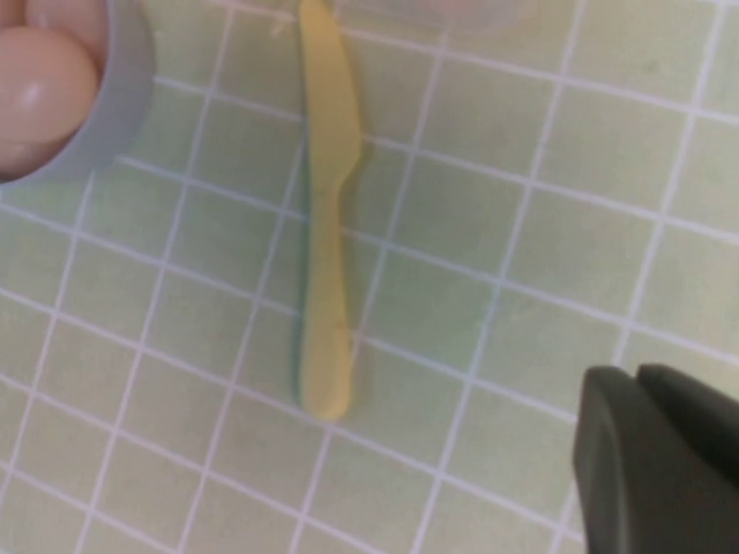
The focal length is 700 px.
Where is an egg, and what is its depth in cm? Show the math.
Location: (50, 75)
Opposite edges: (49, 31), (49, 141)
Size in pixels = 141 − 31 = 110 px
Actual size ≈ 4.0 cm
Depth = focal length × actual size / size in pixels = 700 × 4.0 / 110 = 25.5 cm
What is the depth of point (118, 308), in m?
0.321
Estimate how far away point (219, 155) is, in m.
0.308
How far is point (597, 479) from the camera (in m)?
0.107
